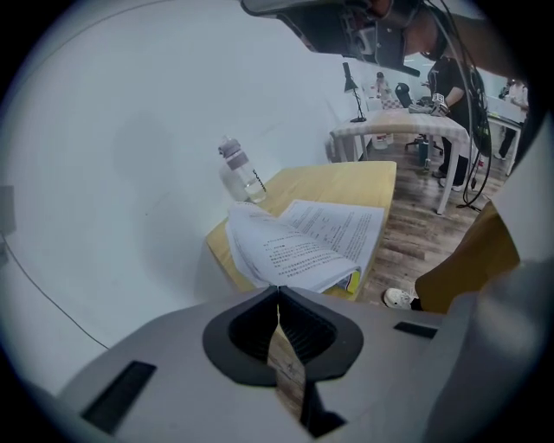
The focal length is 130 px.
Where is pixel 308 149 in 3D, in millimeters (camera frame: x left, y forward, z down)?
(-246, 894, -547)

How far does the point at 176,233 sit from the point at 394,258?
1310 millimetres

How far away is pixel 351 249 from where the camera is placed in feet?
0.707

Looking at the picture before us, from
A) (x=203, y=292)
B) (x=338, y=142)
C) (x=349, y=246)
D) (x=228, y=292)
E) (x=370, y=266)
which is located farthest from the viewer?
(x=338, y=142)

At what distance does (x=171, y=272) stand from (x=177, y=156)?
0.515 m

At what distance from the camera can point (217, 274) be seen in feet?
2.112

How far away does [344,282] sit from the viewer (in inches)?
7.09

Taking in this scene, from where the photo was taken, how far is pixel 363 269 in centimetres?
17.9

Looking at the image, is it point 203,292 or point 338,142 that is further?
point 338,142

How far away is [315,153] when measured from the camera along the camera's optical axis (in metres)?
0.957

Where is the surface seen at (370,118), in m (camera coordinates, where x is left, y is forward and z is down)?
(-0.842, 0.825, -0.914)

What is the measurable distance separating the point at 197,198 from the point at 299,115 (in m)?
0.858

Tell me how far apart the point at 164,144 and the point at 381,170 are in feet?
2.629

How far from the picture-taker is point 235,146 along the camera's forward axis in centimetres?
43.6

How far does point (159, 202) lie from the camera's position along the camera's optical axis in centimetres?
41.9

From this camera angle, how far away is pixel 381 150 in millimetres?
1717

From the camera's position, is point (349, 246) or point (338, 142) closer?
point (349, 246)
